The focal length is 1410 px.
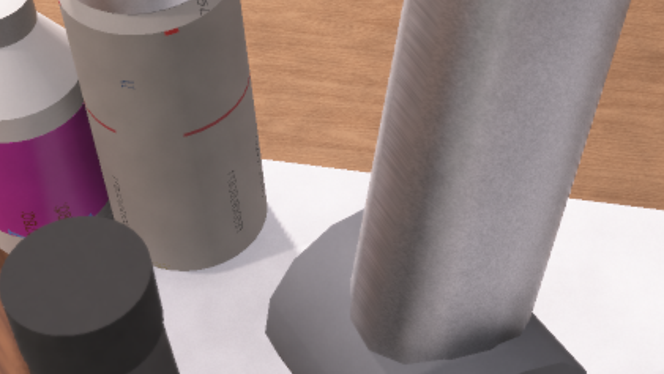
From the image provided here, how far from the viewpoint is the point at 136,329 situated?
275 millimetres

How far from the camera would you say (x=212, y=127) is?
515mm

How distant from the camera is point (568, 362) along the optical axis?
1.236 feet

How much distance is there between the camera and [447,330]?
1.181 ft

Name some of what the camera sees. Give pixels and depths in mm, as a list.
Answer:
- jar [164, 68]: 486 mm
- bottle [18, 109]: 520 mm

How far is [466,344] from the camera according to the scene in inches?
14.33

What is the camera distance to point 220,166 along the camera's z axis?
1.742 ft
